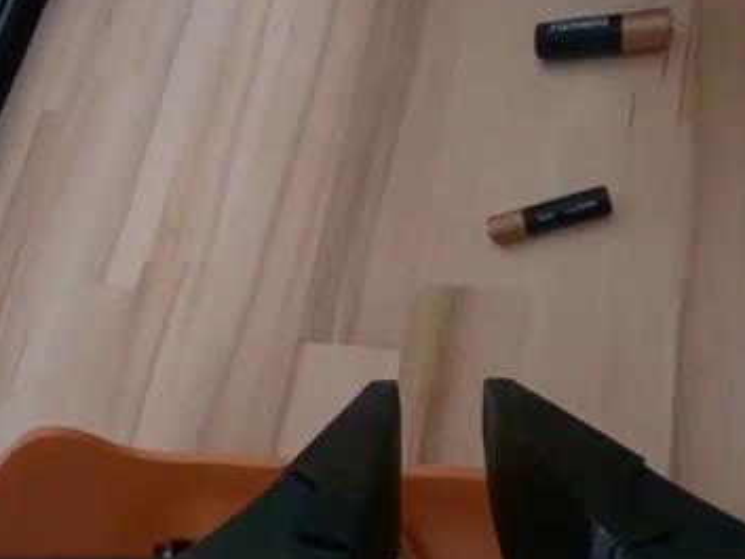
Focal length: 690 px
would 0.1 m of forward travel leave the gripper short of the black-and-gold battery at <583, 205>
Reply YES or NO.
YES
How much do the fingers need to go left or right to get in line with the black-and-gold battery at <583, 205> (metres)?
To line the gripper up with the black-and-gold battery at <583, 205>, it needs to move 0.063 m right.
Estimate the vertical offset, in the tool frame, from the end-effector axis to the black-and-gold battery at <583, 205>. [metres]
Measured in the wrist cam image, the black-and-gold battery at <583, 205>'s vertical distance from the end effector's aim line is 0.003 m up.
